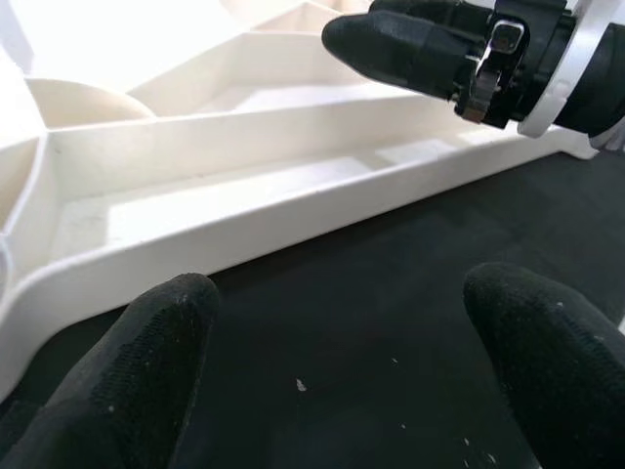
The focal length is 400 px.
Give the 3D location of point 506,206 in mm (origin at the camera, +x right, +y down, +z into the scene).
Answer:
(145, -20, 304)

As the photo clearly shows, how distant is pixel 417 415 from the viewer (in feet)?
0.534

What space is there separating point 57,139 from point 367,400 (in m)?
0.166

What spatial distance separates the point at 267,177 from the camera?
0.796ft

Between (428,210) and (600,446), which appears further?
(428,210)

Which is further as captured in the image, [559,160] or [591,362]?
[559,160]

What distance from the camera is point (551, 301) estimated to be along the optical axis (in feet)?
0.246

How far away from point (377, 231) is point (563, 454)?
176 millimetres

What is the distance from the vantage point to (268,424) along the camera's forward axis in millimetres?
143

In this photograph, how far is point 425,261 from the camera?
23.3 cm

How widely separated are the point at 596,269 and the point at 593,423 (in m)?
0.268

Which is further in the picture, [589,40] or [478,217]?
[478,217]

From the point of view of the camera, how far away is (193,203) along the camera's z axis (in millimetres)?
209

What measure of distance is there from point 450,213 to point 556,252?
82 mm

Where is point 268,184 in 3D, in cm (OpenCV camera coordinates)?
(-2.9, -2.9, 23.8)

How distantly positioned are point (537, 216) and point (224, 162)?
0.239m

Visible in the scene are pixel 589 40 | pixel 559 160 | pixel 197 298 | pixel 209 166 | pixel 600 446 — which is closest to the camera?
pixel 600 446

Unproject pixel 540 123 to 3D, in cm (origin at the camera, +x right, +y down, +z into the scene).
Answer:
(10.4, -5.1, 18.4)

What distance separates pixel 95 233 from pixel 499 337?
0.538 feet

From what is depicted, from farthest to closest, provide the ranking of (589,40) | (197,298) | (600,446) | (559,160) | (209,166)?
(559,160), (209,166), (589,40), (197,298), (600,446)

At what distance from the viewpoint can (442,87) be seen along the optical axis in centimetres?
18.9

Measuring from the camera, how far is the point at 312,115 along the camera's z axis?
0.803 feet

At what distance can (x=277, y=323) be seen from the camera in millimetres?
174
